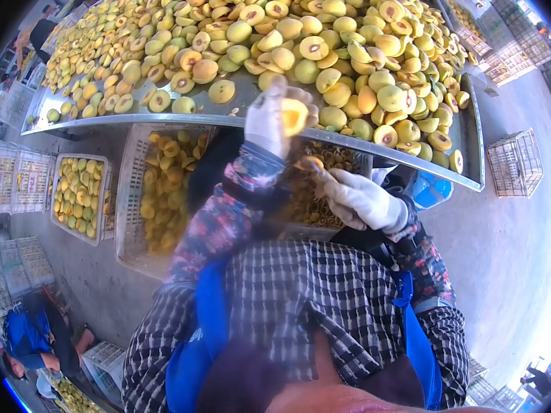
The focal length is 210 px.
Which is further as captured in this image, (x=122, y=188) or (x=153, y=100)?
(x=122, y=188)

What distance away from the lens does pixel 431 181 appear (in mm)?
627

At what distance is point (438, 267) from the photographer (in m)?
0.276

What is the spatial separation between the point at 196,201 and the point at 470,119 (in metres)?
0.825

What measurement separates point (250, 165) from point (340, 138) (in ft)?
0.682

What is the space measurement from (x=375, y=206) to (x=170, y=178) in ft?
2.271

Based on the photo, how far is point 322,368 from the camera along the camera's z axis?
0.155 m

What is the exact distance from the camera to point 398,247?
0.988ft

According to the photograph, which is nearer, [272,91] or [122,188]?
[272,91]

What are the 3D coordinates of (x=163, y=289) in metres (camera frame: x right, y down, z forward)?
(-0.148, 0.108, 0.235)

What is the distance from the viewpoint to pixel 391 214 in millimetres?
268

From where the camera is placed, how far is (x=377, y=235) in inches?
12.84

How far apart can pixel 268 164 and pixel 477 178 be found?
1.989 ft

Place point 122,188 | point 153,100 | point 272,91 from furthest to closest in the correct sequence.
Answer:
point 122,188
point 153,100
point 272,91

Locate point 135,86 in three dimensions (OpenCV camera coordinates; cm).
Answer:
(-44.1, -37.4, 47.4)

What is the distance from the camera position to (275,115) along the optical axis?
250 millimetres

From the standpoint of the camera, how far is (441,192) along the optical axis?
21.48 inches

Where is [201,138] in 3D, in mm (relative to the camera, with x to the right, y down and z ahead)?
(-266, -242, 701)

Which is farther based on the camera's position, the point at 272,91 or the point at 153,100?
the point at 153,100

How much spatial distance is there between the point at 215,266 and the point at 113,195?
32.31 inches

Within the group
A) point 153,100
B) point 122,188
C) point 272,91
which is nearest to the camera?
point 272,91

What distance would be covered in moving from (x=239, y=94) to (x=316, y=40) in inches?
8.66

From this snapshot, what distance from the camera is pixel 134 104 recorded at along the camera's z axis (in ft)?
1.543
